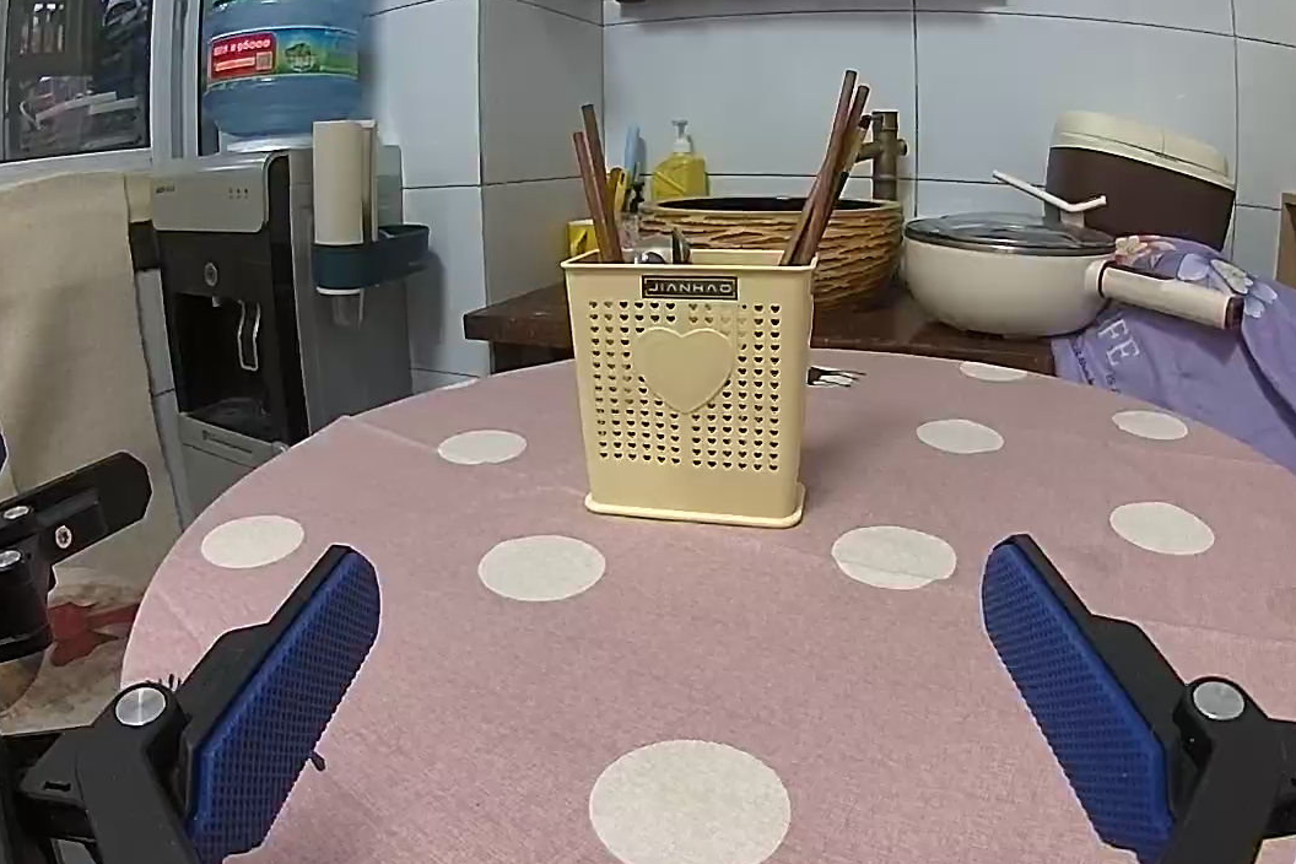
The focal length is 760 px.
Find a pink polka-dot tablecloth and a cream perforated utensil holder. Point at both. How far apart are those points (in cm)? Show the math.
Pink polka-dot tablecloth: at (744, 671), depth: about 30.0 cm
Cream perforated utensil holder: at (698, 395), depth: about 42.3 cm
Gap in the image plane: about 11.1 cm
Depth gap = 42.3 - 30.0 = 12.3 cm
Straight-line distance = sqrt(gap in the image plane^2 + depth gap^2) = sqrt(11.1^2 + 12.3^2) = 16.6 cm
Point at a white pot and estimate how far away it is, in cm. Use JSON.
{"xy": [1008, 273], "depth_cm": 79.9}
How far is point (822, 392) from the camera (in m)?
0.679
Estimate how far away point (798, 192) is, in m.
1.318
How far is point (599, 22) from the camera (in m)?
1.362
